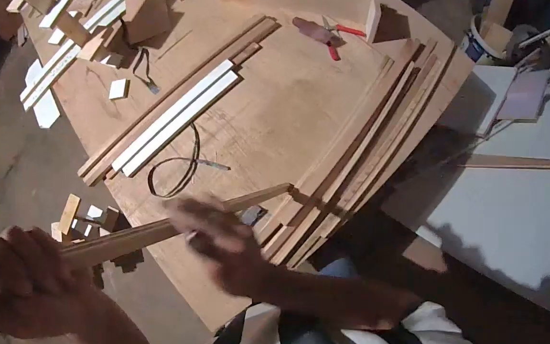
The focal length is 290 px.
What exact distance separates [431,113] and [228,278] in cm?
78.5

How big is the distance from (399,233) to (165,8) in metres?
1.35

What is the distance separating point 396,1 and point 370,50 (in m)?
0.27

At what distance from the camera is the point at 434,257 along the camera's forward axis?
1.04 meters

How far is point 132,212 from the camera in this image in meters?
0.81

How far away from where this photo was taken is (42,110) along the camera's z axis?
91.3 cm

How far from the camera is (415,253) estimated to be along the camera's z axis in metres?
1.13

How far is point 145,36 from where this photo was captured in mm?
932

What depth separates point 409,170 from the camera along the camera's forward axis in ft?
3.98

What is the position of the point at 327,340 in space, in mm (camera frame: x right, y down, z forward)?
(76, 212, 328)

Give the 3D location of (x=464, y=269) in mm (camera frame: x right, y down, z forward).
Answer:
(733, 353, 894)

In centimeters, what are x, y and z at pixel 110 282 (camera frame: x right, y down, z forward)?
(-98.2, 68.9, 150.4)

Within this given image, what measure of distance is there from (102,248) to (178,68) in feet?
2.63

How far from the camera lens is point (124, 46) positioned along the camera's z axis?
92.4 centimetres

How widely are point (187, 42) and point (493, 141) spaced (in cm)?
165.4

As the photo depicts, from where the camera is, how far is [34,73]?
3.134 ft

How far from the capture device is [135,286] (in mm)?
1550
